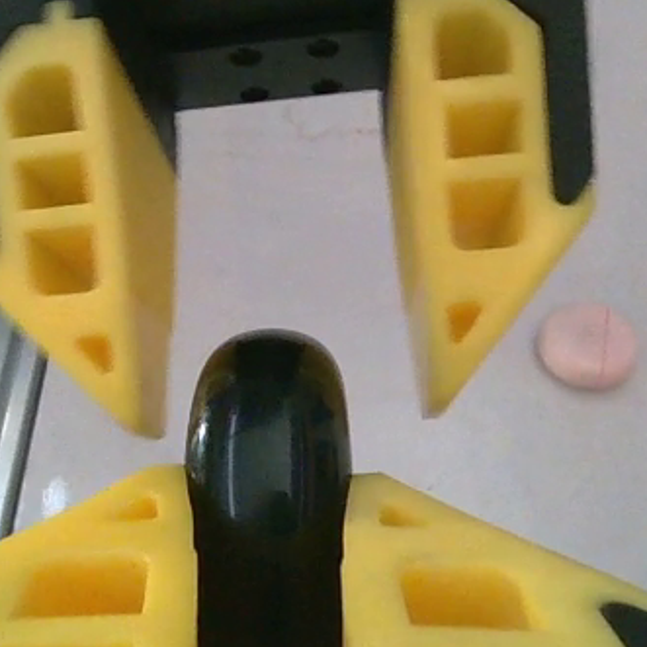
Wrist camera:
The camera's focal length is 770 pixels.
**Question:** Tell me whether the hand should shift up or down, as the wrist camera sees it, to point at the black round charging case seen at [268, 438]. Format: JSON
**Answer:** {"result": "up"}

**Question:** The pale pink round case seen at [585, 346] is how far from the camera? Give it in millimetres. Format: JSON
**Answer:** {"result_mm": 400}

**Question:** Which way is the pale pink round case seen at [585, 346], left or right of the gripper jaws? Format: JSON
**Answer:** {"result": "right"}

